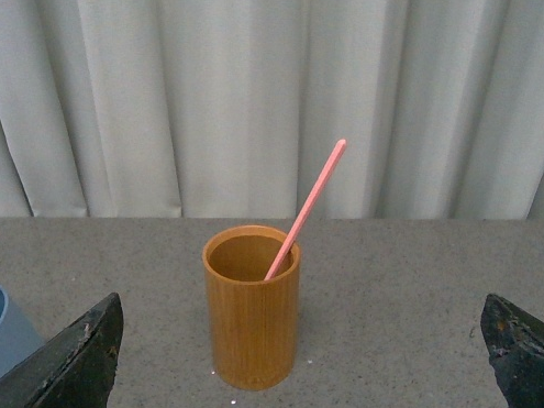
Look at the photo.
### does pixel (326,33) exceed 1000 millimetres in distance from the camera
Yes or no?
No

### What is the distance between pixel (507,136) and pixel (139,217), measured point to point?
Roughly 550 millimetres

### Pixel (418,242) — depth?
Roughly 605 millimetres

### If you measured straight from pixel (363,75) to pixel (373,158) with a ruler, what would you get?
Roughly 124 millimetres

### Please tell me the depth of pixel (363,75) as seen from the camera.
Roughly 555 millimetres

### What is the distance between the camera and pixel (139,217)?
Roughly 645 millimetres

